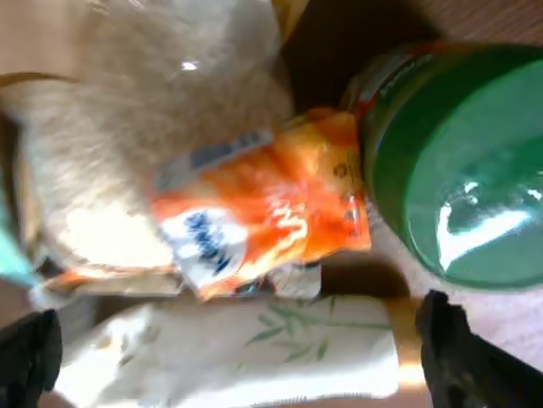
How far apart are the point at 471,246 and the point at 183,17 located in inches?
5.13

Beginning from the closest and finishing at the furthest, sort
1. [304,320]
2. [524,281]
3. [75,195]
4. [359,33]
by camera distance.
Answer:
[524,281]
[75,195]
[359,33]
[304,320]

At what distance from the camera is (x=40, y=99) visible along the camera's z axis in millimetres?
132

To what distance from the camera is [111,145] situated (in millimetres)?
143

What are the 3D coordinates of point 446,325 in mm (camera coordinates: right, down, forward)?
(40, 28, 88)

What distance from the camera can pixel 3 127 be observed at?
16.2 cm

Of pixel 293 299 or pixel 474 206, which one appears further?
pixel 293 299

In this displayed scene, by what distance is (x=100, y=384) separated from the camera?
17.8 centimetres

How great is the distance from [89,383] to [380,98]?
18.5cm

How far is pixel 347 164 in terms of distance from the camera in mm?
127

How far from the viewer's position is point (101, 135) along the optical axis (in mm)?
141

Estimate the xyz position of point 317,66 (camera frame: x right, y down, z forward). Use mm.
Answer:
(20, -61, 164)

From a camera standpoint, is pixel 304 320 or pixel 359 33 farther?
pixel 304 320

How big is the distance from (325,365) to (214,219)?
4.06 inches

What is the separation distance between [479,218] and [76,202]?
136 millimetres

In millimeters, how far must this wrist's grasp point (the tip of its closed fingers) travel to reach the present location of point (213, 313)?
105

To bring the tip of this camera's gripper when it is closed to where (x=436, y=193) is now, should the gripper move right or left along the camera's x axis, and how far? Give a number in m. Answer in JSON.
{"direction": "right", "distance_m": 0.052}

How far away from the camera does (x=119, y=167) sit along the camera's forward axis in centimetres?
14.4

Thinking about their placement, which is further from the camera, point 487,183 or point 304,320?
point 304,320

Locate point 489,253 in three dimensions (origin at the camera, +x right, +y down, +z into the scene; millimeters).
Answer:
(59, 13, 106)

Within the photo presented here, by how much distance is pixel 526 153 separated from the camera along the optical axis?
0.095 m

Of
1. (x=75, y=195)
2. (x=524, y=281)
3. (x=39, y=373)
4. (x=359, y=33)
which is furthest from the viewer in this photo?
(x=359, y=33)

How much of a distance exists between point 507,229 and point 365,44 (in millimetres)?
98

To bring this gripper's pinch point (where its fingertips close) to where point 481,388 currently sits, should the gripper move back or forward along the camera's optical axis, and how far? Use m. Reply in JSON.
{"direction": "back", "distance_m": 0.019}

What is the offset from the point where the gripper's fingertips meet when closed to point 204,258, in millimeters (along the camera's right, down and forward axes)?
(-14, -15, 35)

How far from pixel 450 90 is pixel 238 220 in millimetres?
71

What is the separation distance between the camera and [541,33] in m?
0.166
